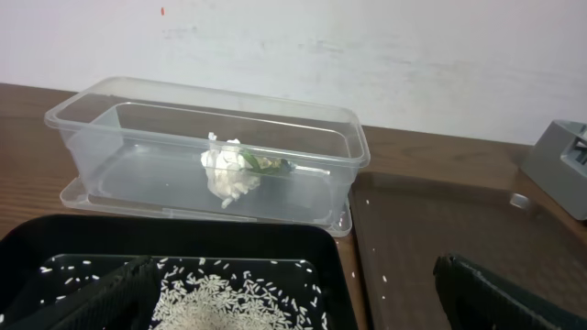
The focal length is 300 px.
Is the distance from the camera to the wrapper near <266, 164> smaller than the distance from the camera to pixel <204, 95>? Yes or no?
yes
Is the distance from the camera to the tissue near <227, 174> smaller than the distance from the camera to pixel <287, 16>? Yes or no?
yes
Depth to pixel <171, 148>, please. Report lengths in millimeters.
It's 290 millimeters away.
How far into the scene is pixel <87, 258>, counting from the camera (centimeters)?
Looks like 27 centimeters.
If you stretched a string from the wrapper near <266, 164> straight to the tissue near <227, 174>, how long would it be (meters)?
Around 0.04 meters, point to point.
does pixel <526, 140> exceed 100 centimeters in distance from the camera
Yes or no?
no
